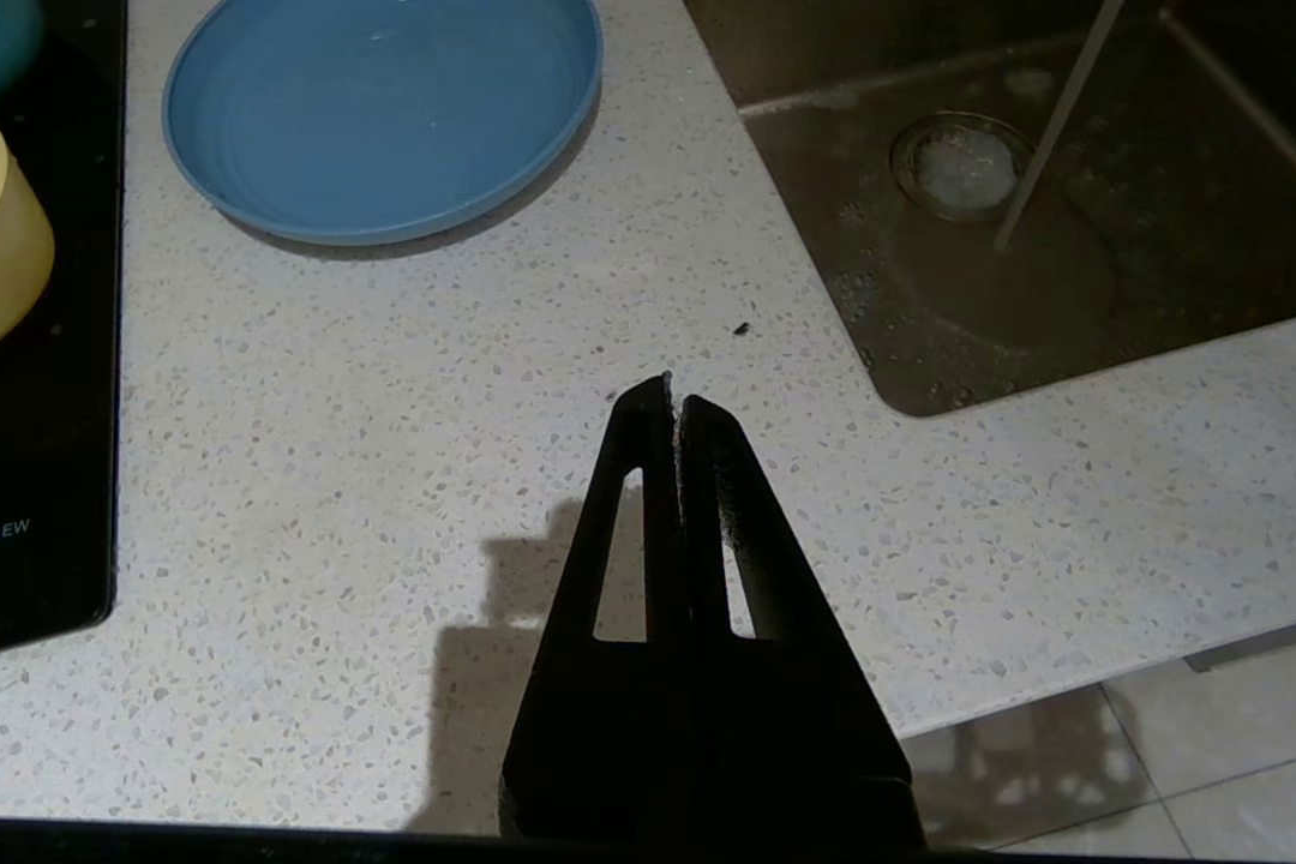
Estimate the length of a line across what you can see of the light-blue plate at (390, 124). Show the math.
Actual size: about 18.7 cm
Opposite edges: (162, 124), (585, 124)
Size in the image = 585 - 162 = 423 px
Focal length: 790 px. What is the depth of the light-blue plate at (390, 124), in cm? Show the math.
Distance from the camera = focal length * actual size / size in the image = 790 * 18.7 / 423 = 34.9 cm
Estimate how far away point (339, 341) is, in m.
0.321
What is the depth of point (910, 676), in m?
0.252
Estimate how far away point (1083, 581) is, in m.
0.261
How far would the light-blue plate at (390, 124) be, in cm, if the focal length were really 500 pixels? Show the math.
Distance from the camera = focal length * actual size / size in the image = 500 * 18.7 / 423 = 22.1 cm
